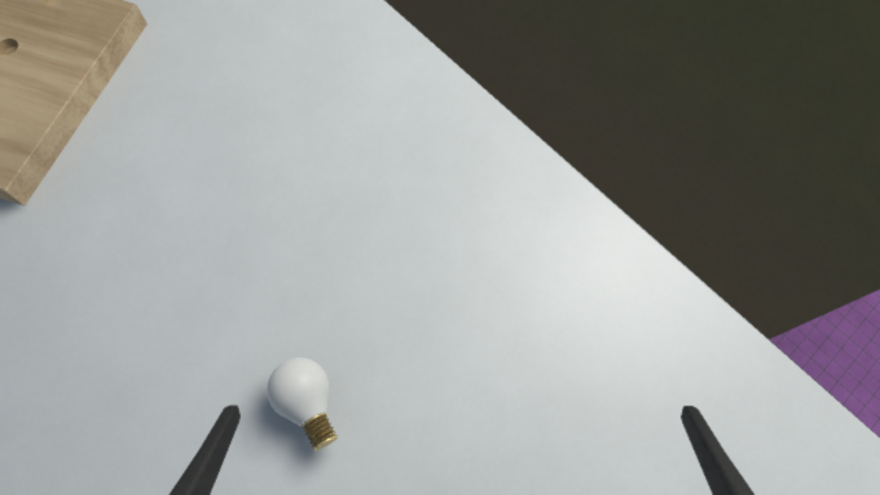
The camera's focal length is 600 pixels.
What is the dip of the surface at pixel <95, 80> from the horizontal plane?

90°.

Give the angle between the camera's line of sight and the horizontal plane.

67°.

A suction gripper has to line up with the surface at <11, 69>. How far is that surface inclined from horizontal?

0°.

